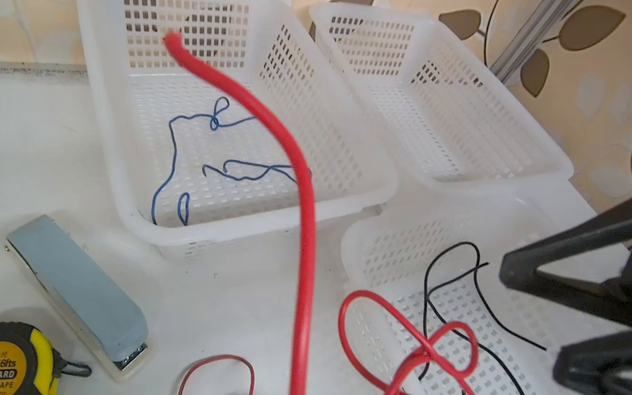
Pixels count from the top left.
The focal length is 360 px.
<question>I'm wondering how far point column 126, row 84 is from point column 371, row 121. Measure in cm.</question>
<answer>My estimate is 32cm.</answer>
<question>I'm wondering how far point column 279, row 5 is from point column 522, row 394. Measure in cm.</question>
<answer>My estimate is 53cm.</answer>
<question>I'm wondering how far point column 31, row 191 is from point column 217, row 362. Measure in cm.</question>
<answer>My estimate is 25cm.</answer>
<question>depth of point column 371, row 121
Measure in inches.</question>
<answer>Approximately 16in.</answer>
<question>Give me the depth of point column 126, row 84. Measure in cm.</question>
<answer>It's 46cm away.</answer>
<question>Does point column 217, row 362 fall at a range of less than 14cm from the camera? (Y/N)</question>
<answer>N.</answer>
